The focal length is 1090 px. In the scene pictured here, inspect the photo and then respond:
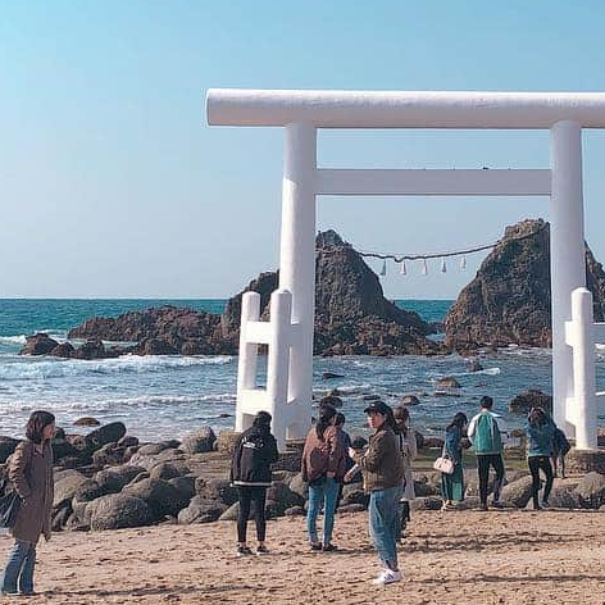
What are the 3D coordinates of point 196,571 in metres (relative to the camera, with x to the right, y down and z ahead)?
(-0.96, 2.51, 10.82)

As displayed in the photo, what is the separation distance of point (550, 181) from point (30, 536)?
9.20 meters

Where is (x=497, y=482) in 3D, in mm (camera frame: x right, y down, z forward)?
(2628, 2398, 14641)

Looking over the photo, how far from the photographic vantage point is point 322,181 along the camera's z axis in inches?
638

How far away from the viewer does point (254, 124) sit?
16.1 m

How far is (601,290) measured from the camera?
165 feet

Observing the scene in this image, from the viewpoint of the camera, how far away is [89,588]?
10.2 m

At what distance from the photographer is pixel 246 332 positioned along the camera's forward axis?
16516 mm

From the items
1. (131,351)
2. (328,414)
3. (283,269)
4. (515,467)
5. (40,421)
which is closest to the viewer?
(40,421)

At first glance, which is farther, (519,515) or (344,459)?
(519,515)

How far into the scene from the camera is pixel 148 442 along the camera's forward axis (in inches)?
990

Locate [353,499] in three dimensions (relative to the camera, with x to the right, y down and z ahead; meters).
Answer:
(0.72, 2.63, 15.05)

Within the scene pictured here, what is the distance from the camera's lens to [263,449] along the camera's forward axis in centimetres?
1100

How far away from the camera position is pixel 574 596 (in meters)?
8.97

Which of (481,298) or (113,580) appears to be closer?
(113,580)

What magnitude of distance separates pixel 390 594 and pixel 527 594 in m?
1.14

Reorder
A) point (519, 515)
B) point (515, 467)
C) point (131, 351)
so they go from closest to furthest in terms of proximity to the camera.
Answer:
1. point (519, 515)
2. point (515, 467)
3. point (131, 351)

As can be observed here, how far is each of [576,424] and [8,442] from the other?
11.6 m

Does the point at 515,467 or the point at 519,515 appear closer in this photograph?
the point at 519,515

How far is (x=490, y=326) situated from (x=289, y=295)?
52683mm

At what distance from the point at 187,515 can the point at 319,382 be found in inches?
1123

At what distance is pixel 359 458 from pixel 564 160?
21.2ft

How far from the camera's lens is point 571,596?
29.5 feet
